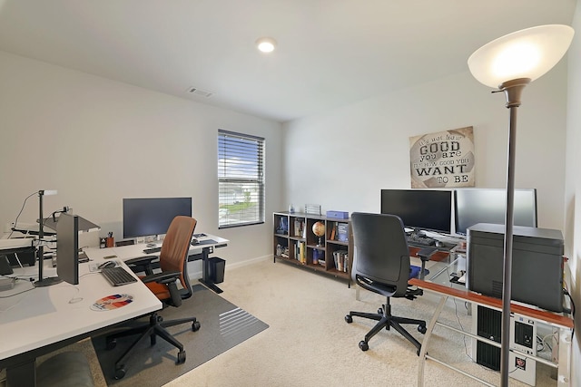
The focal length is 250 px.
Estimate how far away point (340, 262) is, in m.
3.459
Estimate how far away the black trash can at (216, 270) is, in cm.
331.4
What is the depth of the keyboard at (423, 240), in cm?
253.5
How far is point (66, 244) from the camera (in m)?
1.302
